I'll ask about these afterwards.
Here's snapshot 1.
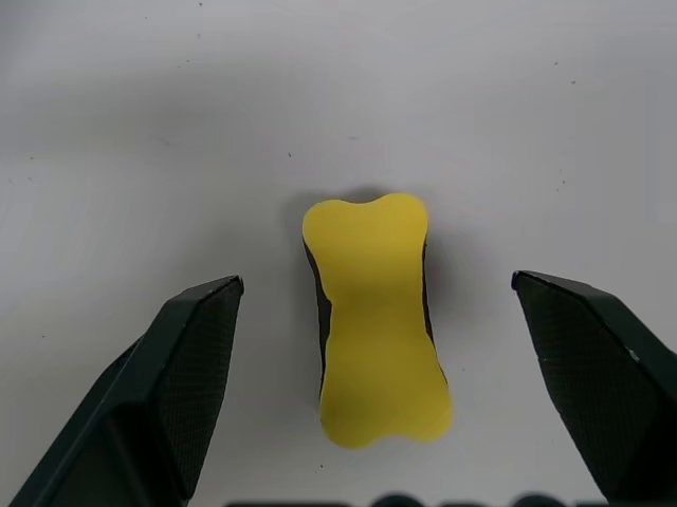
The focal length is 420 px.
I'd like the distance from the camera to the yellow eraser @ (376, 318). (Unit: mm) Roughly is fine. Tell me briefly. The yellow eraser @ (376, 318) appears at a camera distance of 113mm.
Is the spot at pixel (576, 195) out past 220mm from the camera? nope
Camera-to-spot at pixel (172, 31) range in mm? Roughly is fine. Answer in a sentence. The camera sees the spot at pixel (172, 31) at a depth of 150mm.
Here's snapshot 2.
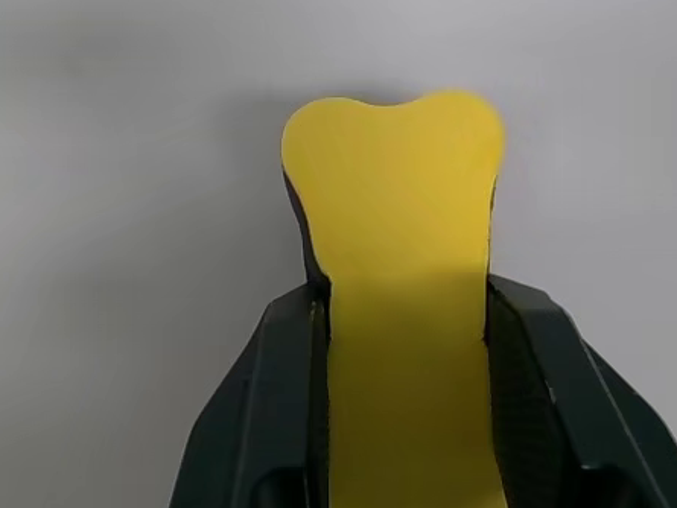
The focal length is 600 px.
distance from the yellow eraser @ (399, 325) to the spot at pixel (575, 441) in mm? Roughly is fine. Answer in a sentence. The 3D distance between the yellow eraser @ (399, 325) and the spot at pixel (575, 441) comes to 32mm.
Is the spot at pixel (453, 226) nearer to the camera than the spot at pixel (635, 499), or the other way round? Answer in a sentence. In the depth comparison of the spot at pixel (635, 499) and the spot at pixel (453, 226), the closer one is the spot at pixel (635, 499).
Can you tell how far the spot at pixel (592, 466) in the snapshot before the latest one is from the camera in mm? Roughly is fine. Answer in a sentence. The distance from the camera to the spot at pixel (592, 466) in the snapshot before the latest one comes out to 75mm.
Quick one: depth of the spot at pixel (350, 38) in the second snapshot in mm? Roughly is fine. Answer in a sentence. The photo places the spot at pixel (350, 38) in the second snapshot at a depth of 124mm.
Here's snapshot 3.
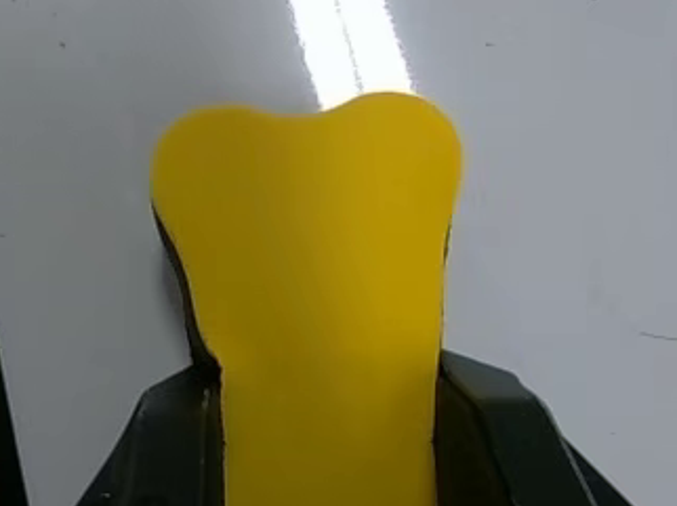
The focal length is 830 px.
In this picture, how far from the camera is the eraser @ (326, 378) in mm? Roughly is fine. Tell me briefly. The eraser @ (326, 378) lies at roughly 90mm from the camera.
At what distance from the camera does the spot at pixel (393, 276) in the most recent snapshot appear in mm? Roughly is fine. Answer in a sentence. The spot at pixel (393, 276) in the most recent snapshot has a depth from the camera of 94mm.
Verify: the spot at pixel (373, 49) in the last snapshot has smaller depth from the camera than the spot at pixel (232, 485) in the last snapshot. nope
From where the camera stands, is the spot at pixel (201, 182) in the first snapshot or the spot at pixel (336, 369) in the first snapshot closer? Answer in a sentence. Of the spot at pixel (201, 182) in the first snapshot and the spot at pixel (336, 369) in the first snapshot, the camera is closer to the spot at pixel (336, 369) in the first snapshot.
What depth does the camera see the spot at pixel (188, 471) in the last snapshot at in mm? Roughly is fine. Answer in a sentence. Relative to the camera, the spot at pixel (188, 471) in the last snapshot sits at a depth of 71mm.
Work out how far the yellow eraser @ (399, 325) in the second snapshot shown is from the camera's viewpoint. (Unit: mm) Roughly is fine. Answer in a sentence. Looking through the camera, the yellow eraser @ (399, 325) in the second snapshot shown is about 88mm away.
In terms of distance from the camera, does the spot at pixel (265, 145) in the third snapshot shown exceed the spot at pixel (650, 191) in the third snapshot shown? nope
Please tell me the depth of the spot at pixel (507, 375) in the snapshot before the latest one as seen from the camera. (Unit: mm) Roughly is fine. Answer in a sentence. The photo places the spot at pixel (507, 375) in the snapshot before the latest one at a depth of 79mm.
